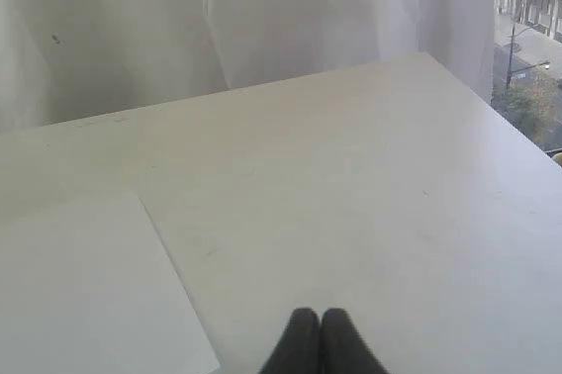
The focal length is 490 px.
Prompt: Estimate how far the paper at (85, 298) sits to the left or right of the gripper tips. [centimetres]
Response: 17.0 cm left

Prompt: What forward advance puts the fingertips level with the paper at (85, 298)? [centimetres]
Response: 23.1 cm

